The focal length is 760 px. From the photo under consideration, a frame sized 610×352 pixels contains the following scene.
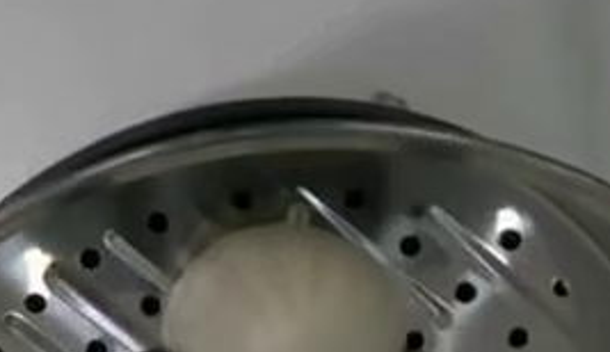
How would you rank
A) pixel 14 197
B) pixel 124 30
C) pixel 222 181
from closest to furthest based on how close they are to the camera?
pixel 14 197 < pixel 222 181 < pixel 124 30

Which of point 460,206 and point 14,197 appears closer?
point 14,197

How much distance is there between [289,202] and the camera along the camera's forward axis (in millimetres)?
240

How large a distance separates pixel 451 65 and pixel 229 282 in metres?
0.211

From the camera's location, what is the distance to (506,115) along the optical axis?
16.04 inches

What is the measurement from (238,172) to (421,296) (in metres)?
0.072

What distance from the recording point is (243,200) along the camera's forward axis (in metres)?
0.241

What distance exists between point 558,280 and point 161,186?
0.438 ft

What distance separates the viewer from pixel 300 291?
0.237m

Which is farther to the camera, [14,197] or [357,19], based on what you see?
[357,19]

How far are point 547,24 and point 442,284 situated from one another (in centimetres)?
20.9

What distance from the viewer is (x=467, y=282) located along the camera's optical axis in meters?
0.250

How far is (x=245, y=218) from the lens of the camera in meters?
0.239

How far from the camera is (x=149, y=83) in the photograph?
379 millimetres

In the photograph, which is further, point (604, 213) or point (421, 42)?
point (421, 42)

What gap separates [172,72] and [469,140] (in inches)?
9.37

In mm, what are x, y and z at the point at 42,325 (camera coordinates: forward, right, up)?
(236, -84, -48)

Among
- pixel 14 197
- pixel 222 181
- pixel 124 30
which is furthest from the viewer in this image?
pixel 124 30

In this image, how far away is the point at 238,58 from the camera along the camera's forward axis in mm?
384

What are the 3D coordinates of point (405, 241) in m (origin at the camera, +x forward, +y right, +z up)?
(0.246, 0.032, -0.021)

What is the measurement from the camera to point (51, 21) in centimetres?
36.9

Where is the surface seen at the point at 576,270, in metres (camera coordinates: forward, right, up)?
(0.252, 0.088, -0.031)

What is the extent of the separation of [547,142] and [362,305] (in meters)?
0.212
